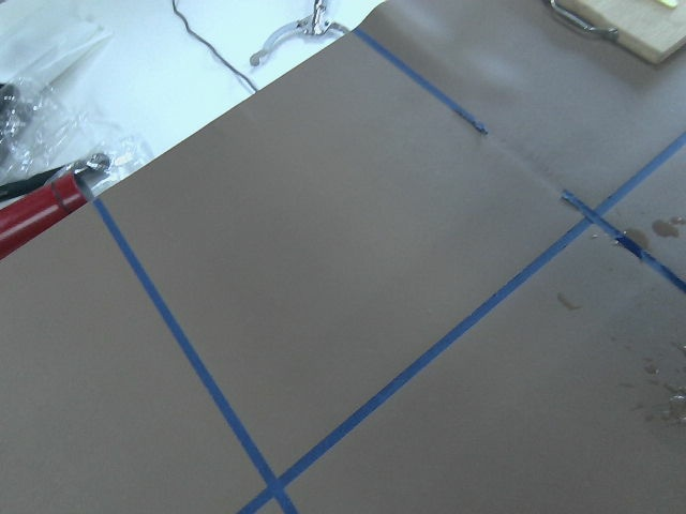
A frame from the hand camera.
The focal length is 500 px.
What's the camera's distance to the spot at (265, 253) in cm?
53.9 cm
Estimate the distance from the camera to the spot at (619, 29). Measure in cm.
60.0 cm
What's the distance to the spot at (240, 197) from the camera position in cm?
57.6 cm
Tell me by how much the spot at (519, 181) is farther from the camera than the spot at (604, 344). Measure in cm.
8.8 cm
